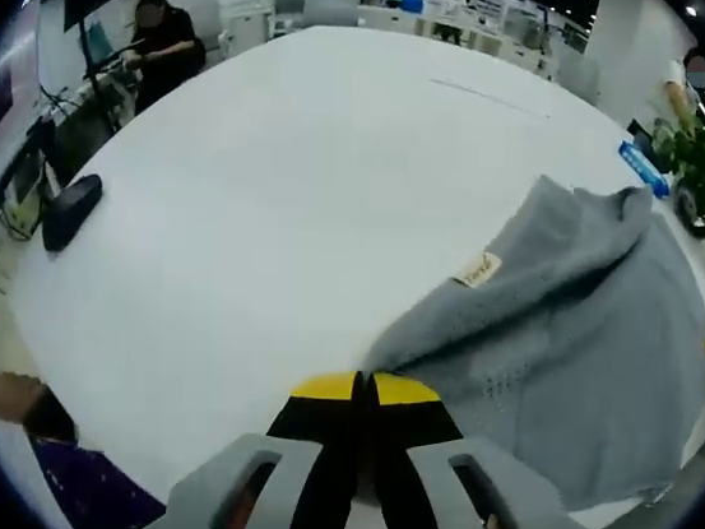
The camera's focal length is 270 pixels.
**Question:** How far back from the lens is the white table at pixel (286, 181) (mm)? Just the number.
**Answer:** 213

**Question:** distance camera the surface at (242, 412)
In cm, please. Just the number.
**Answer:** 12.0

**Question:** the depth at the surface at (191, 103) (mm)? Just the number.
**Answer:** 313

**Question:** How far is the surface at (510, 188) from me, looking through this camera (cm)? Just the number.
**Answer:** 22.8

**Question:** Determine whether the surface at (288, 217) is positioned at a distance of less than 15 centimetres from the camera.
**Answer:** No.

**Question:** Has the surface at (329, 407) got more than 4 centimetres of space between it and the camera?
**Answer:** Yes.

